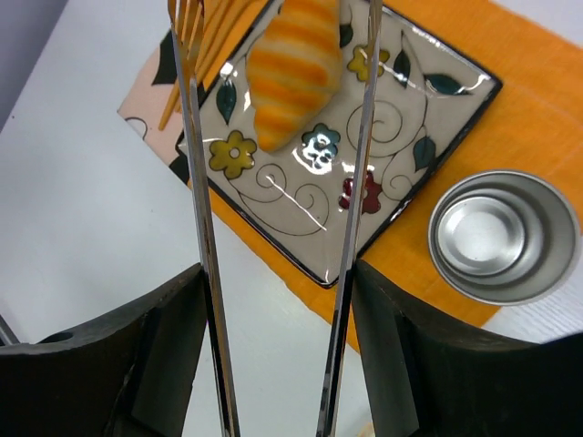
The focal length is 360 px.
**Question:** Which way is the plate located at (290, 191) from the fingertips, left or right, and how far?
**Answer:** 0.003 m to the right

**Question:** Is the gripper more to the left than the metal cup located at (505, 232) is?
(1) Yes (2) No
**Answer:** 1

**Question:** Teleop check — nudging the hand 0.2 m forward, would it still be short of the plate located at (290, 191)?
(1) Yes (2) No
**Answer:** 2

